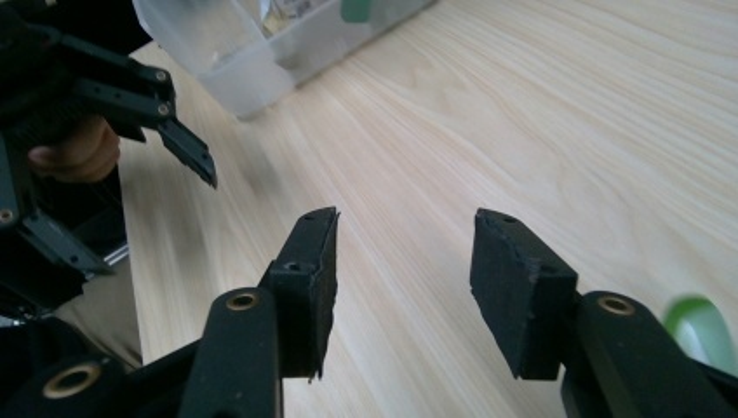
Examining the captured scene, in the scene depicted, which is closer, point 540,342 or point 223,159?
point 540,342

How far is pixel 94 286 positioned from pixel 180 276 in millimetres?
211

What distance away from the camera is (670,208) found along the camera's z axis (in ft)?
0.569

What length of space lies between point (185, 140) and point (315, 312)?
0.570 ft

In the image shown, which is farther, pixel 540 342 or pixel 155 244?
pixel 155 244

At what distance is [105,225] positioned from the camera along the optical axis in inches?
47.75

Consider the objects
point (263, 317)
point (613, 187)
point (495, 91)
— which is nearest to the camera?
point (263, 317)

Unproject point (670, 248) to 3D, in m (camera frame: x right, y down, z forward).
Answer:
(0.132, 0.017, 0.164)

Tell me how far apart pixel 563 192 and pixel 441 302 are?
0.280 feet

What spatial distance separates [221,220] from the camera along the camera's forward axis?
10.23 inches

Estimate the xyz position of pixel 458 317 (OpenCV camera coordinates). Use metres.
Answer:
(0.042, 0.051, 0.175)

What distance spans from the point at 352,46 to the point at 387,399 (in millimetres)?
266

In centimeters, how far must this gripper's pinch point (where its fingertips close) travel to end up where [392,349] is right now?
8.7

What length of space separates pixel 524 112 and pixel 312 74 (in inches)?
6.83

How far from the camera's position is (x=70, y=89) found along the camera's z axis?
0.203 meters

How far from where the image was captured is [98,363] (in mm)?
56

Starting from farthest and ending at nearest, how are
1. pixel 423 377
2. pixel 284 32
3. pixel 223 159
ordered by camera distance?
pixel 223 159, pixel 284 32, pixel 423 377

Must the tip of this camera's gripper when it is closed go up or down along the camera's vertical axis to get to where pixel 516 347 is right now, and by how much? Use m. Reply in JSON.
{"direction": "down", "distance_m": 0.022}

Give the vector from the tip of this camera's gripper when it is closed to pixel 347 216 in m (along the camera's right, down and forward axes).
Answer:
(-0.022, -0.002, 0.117)

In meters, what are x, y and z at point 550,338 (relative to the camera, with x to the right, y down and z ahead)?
(0.036, 0.025, 0.073)

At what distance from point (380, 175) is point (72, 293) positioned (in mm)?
519

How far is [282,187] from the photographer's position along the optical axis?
0.853 ft

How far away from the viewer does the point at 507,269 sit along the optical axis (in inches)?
3.22

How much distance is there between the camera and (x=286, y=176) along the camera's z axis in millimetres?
265

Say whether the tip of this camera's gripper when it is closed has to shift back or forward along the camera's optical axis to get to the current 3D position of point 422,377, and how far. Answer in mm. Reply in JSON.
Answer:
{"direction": "forward", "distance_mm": 54}

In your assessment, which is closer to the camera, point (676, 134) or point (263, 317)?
point (263, 317)

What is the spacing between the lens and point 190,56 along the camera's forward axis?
12.89 inches
